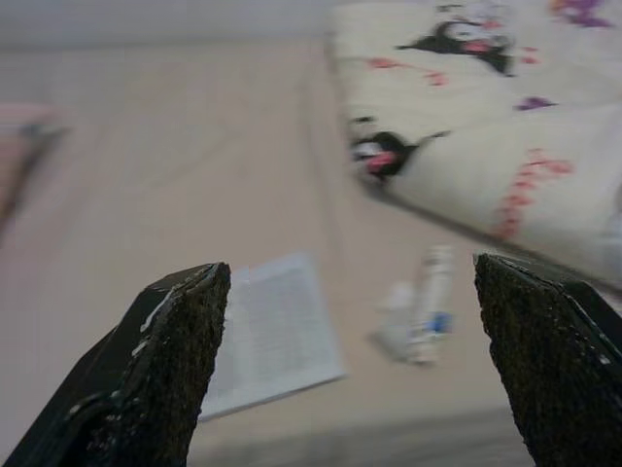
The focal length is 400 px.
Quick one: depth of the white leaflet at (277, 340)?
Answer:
43.4 cm
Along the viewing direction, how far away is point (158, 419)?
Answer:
6.6 cm
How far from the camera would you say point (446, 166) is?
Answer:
47.7 cm
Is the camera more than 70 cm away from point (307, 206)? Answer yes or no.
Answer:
no
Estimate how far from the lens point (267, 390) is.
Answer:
40.9 cm
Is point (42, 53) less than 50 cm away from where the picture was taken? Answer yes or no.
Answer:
no
